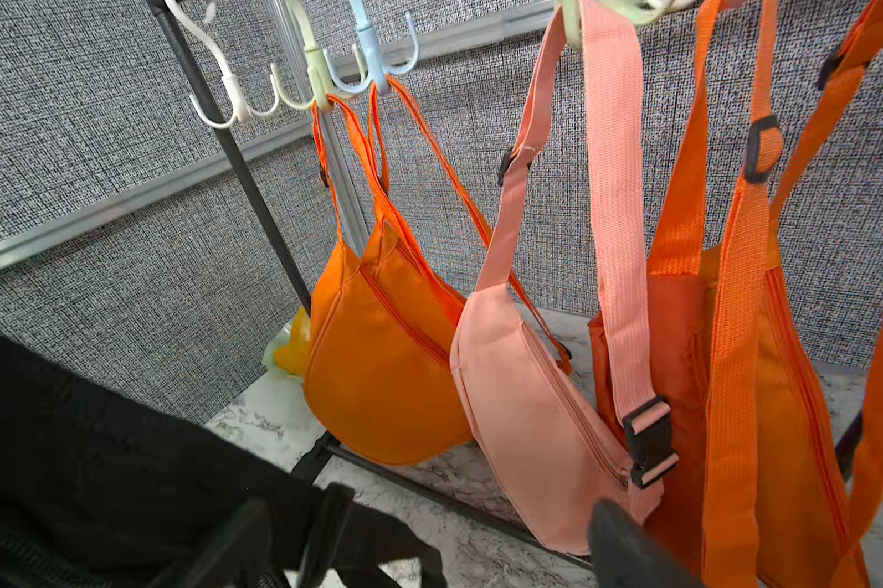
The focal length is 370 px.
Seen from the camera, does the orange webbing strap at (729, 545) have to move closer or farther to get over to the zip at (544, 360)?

Farther

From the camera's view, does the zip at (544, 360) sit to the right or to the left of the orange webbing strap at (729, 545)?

Left

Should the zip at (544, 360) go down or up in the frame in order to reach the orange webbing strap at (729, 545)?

Down

